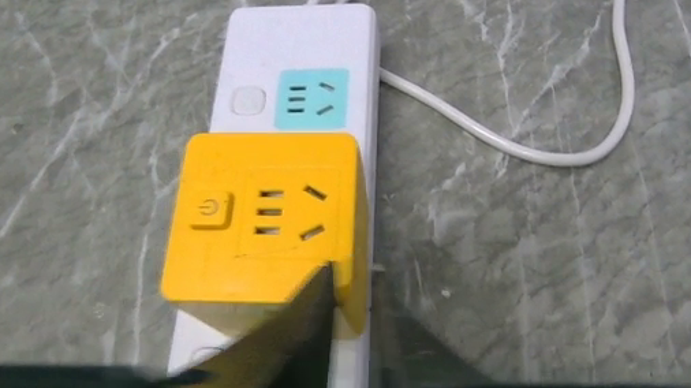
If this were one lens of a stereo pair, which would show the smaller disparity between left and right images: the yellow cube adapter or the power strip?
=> the power strip
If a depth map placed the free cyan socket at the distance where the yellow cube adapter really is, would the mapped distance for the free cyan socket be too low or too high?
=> too low
